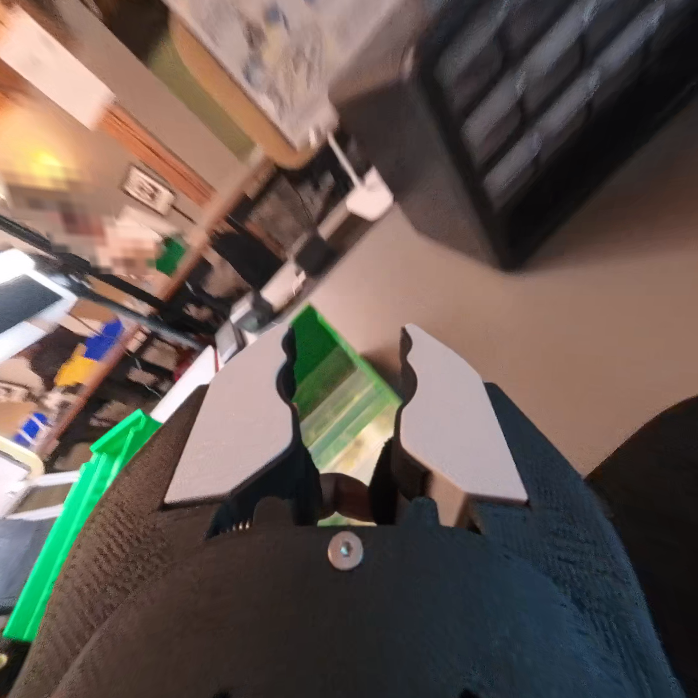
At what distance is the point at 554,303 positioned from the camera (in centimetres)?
26.4

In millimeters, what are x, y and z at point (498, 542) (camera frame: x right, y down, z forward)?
(27, 35, 54)

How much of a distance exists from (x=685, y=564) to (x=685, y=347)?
13.3 centimetres

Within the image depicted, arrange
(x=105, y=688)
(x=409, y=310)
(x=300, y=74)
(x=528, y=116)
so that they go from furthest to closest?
(x=300, y=74) → (x=409, y=310) → (x=528, y=116) → (x=105, y=688)

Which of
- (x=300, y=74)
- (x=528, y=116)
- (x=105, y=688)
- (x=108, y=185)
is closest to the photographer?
(x=105, y=688)

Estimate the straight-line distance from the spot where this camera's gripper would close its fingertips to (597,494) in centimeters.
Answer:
18.2

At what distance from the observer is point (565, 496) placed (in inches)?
2.40

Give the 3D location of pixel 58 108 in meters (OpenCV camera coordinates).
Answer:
(-4.462, -3.687, 4.496)

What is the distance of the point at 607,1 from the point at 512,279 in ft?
0.656

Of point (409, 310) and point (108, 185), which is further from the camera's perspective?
point (108, 185)

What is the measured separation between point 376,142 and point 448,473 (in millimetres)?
318

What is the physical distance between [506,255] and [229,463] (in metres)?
0.305

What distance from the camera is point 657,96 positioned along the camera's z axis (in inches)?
10.68

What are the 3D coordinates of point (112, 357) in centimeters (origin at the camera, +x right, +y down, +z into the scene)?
(-133.6, 4.8, 165.1)

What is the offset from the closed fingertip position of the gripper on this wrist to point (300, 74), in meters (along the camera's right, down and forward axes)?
(-0.072, -0.403, 0.296)

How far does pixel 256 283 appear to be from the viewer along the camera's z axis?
223.0 cm

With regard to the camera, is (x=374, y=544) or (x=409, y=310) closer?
(x=374, y=544)

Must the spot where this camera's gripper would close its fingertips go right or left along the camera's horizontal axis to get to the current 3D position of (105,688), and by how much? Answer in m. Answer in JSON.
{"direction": "left", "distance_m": 0.030}

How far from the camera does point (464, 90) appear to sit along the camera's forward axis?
202mm

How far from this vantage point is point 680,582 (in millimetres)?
144

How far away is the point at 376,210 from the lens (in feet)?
1.811

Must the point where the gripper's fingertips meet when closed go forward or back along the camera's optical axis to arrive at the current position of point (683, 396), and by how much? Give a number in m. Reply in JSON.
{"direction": "forward", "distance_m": 0.043}

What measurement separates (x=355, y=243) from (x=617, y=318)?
0.412 meters

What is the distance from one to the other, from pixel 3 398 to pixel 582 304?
3932 millimetres

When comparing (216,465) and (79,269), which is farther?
(79,269)

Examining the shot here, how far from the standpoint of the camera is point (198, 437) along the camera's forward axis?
2.91 inches

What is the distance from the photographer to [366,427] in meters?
0.322
